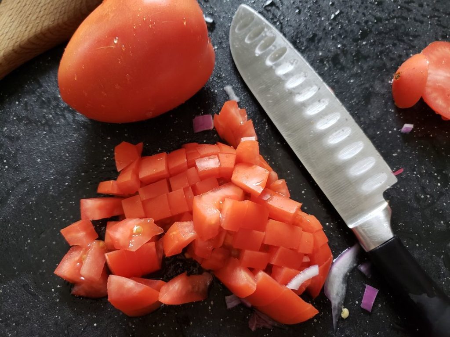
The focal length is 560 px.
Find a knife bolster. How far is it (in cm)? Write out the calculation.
Location: (374, 227)
Edge pixels: (361, 245), (388, 205)
Size in pixels = √((388 − 361)² + (245 − 205)²) = 48 px
Physical size ≈ 2.3 cm
Depth = focal length × physical size / size in pixels = 560 × 2.3 / 48 = 26.8 cm
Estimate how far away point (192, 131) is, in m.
0.287
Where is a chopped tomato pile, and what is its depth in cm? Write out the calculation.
Location: (198, 227)
Edge pixels: (61, 231), (320, 227)
Size in pixels = √((320 − 61)² + (231 − 227)²) = 259 px
Physical size ≈ 12.1 cm
Depth = focal length × physical size / size in pixels = 560 × 12.1 / 259 = 26.2 cm
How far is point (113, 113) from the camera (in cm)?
25.8
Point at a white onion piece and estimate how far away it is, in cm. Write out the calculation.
Location: (339, 280)
Edge pixels: (334, 331), (353, 245)
Size in pixels = √((353 − 334)² + (331 − 245)²) = 88 px
Physical size ≈ 4.3 cm
Depth = focal length × physical size / size in pixels = 560 × 4.3 / 88 = 27.4 cm
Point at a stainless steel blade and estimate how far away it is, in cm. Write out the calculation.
Location: (314, 127)
Edge pixels: (237, 12), (391, 236)
Size in pixels = √((391 − 237)² + (236 − 12)²) = 272 px
Physical size ≈ 13.6 cm
Depth = focal length × physical size / size in pixels = 560 × 13.6 / 272 = 28.0 cm
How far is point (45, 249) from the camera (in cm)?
27.7
